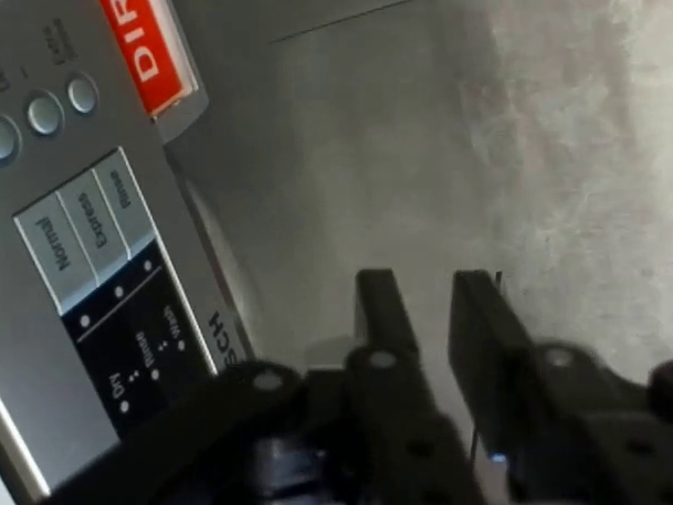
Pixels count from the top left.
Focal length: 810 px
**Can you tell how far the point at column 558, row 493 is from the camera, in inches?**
4.4

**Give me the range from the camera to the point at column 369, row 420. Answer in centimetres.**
10.6

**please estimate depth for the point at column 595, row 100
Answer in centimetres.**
92.3

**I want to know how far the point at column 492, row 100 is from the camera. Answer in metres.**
0.944

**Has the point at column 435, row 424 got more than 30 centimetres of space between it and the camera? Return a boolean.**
False

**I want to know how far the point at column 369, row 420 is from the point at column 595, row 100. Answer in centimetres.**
88.6

